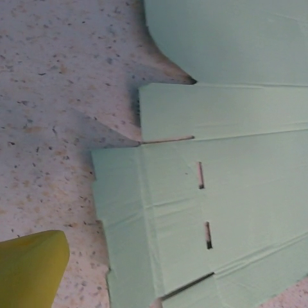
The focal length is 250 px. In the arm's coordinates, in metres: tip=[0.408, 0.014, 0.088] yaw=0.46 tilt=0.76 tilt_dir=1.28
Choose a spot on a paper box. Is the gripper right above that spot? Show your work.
Paper box: pixel (239, 180)
Where the gripper would land: (125, 213)
Gap right in the picture ≈ 0.094 m
Gap up in the picture ≈ 0.019 m
Picture right, in the arm's axes = (cos(yaw), sin(yaw)) = (cos(0.46), sin(0.46)) = (0.896, 0.444)
Picture up, in the arm's axes = (-sin(yaw), cos(yaw)) = (-0.444, 0.896)
Move = gap right · picture right + gap up · picture up = 0.094 · (0.896, 0.444) + 0.019 · (-0.444, 0.896) = (0.076, 0.059) m
New position = tip + move = (0.408, 0.014) + (0.076, 0.059) = (0.484, 0.073) m
Length of the move = √(0.076² + 0.059²) = 0.096 m
Lined up (within 0.02 m)? 0.096 ≥ 0.02, so no
